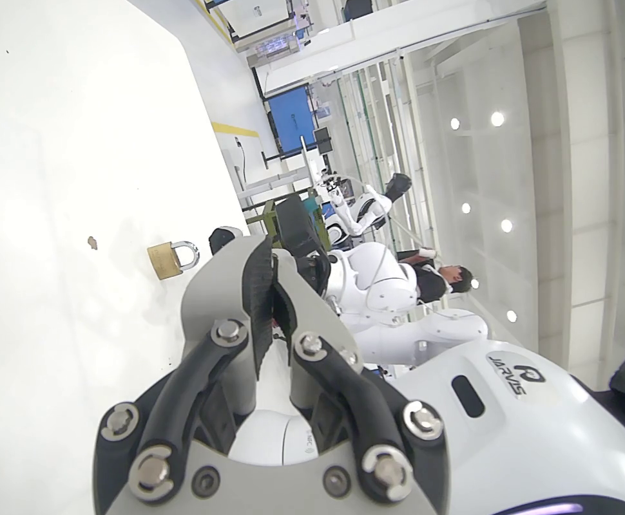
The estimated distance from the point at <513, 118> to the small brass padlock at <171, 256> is 4.91 metres.
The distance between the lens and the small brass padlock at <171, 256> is 0.38 metres.
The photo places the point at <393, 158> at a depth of 5.90 metres.
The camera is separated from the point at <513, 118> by 4.05 metres.
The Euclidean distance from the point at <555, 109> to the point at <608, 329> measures 2.66 metres.
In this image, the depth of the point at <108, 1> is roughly 0.42 metres.
